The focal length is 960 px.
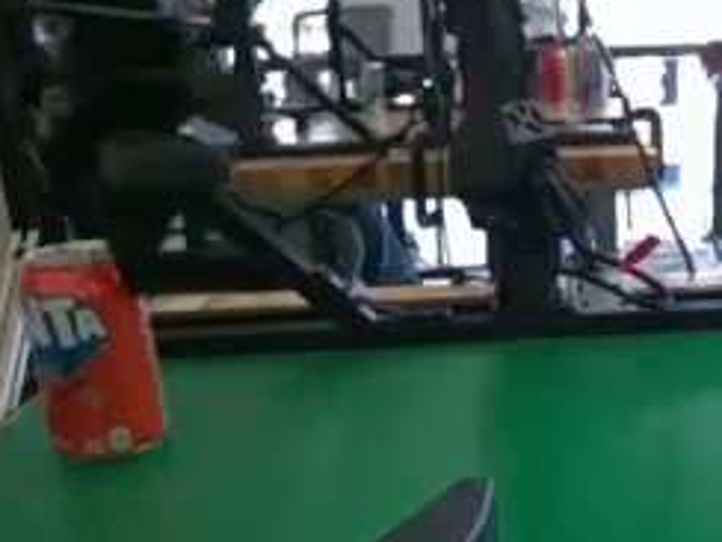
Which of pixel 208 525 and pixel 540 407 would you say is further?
pixel 540 407

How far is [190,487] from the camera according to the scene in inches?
22.12

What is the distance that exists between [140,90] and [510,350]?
326 millimetres

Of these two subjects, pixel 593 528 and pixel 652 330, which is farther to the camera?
pixel 652 330

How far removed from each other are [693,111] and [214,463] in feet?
11.318

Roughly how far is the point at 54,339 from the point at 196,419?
4.13 inches

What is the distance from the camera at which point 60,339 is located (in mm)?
605

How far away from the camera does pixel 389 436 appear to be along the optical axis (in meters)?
0.598

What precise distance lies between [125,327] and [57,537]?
13.5cm

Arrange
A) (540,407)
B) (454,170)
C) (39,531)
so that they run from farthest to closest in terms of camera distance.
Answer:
1. (454,170)
2. (540,407)
3. (39,531)

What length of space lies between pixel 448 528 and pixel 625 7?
12.840ft

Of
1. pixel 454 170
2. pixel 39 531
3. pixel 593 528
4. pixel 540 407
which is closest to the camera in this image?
pixel 593 528

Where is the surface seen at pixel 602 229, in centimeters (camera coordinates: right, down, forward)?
(20.7, -3.7, 81.1)

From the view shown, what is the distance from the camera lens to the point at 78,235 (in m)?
0.618

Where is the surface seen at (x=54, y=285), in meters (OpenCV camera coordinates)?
(-0.168, 0.011, 0.601)

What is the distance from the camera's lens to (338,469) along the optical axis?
0.564 meters

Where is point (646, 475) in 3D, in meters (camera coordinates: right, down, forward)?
(0.158, 0.114, 0.510)

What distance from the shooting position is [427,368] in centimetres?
70.6

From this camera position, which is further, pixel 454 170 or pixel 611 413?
pixel 454 170

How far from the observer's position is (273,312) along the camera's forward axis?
0.823 meters

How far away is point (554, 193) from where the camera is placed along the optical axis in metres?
0.715

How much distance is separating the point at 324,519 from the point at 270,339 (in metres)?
0.290

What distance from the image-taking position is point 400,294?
0.847 metres
